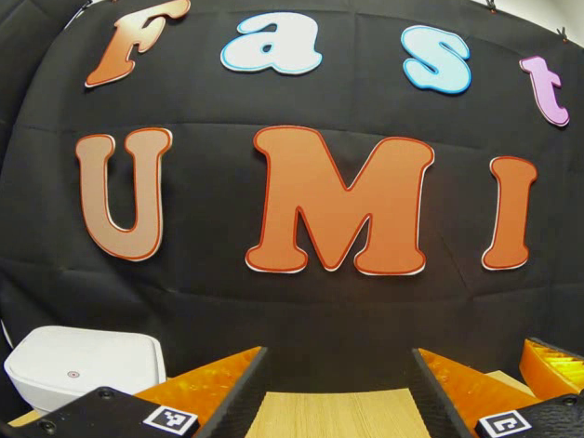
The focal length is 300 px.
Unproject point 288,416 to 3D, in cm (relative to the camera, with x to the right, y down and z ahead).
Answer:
(-3.1, 53.9, 57.5)

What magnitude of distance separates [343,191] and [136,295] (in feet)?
1.829

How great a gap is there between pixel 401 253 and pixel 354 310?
0.551 ft

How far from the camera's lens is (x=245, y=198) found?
59.4cm

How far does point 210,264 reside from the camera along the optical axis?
0.606 metres

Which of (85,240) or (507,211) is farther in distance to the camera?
(85,240)

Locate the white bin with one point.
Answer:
[79,368]

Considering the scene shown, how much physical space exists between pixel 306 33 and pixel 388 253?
615 mm

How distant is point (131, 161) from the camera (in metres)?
0.610

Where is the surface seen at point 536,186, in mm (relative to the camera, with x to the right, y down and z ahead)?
(575, -87, 531)

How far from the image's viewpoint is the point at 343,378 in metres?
0.625

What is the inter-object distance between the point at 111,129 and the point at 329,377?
2.854 ft

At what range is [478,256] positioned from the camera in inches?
21.85

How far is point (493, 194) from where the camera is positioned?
54.8cm

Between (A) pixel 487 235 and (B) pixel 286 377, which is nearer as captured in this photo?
(A) pixel 487 235

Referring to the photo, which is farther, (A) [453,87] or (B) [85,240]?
(B) [85,240]

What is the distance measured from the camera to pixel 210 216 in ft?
1.976

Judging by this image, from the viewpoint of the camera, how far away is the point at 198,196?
604 millimetres
